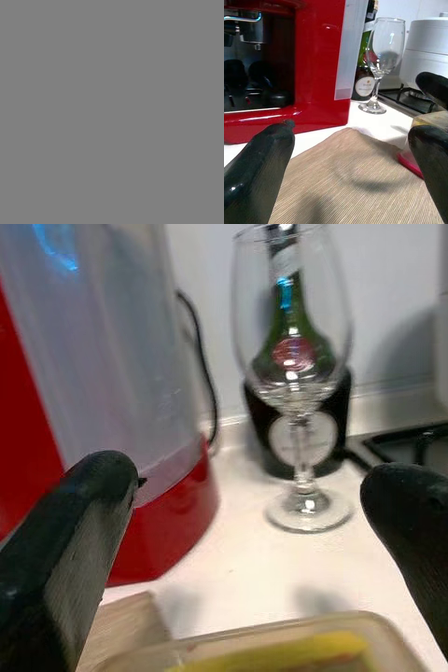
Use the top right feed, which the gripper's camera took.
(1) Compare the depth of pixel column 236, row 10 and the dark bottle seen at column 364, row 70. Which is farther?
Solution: The dark bottle seen at column 364, row 70
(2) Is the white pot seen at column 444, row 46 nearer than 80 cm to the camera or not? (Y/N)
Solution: Y
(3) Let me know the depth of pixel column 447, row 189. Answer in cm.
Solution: 7.2 cm
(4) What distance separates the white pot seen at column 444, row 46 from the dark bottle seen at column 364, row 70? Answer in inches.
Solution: 7.5 in
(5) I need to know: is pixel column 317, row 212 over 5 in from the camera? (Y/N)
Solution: Y
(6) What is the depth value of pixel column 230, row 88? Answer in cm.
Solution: 35.9 cm
